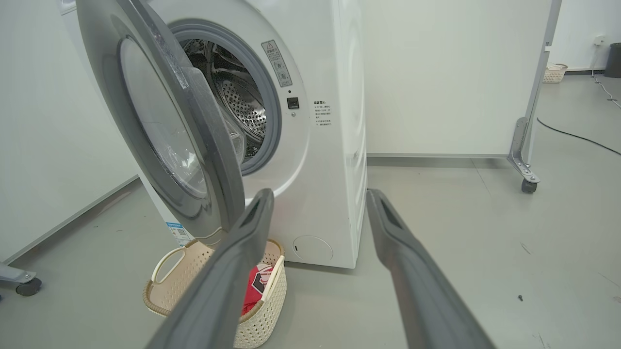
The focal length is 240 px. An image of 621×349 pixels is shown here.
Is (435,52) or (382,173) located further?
(382,173)

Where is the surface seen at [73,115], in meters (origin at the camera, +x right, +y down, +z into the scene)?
(-0.989, -0.330, 0.955)

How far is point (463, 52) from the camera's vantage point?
29.67 inches

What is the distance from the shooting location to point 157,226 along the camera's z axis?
0.975 m

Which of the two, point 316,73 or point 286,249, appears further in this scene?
point 286,249

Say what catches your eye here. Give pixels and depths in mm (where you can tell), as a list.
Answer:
- basket [170,286]: 556 mm
- steel drum [237,106]
- door [204,146]: 261 mm

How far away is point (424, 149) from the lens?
97.9 cm

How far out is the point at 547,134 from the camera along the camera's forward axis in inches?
45.52

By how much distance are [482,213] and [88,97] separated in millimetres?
1634

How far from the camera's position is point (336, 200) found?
0.513 m

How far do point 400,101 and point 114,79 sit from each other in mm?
865

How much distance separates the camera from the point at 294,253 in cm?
64.5

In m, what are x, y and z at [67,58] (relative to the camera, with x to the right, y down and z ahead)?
(-0.999, -0.559, 0.925)

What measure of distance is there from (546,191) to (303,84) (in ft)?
3.066

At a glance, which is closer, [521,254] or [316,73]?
[316,73]

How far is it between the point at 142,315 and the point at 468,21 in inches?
50.37

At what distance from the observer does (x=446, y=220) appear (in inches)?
29.73

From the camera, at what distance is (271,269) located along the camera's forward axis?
0.597 meters
